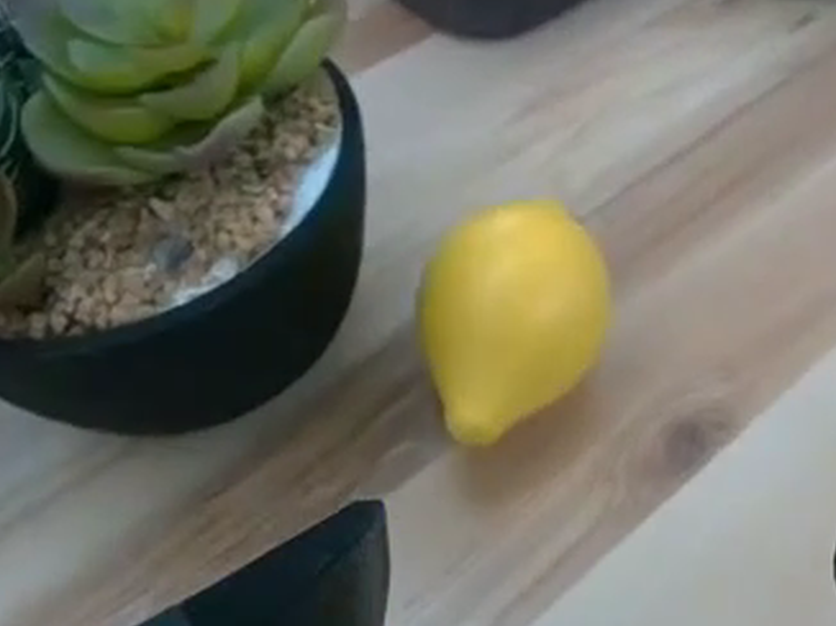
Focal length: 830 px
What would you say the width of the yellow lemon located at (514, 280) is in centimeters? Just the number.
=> 4.2
